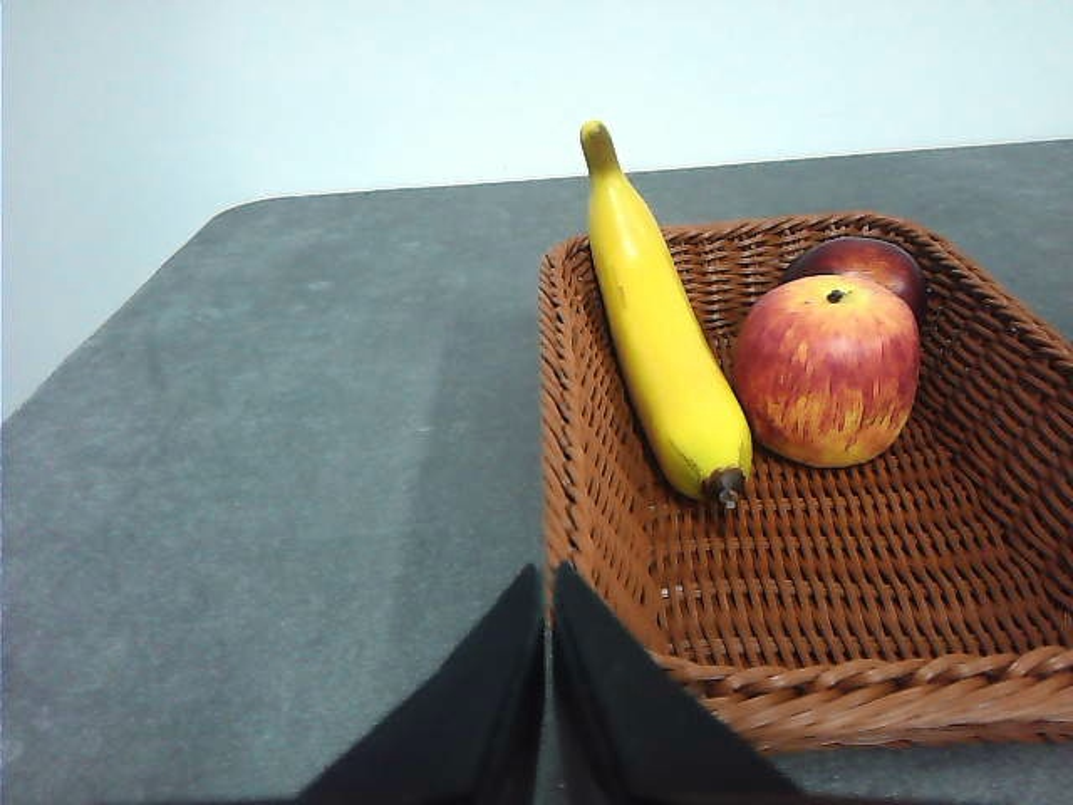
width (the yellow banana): 0.04 meters
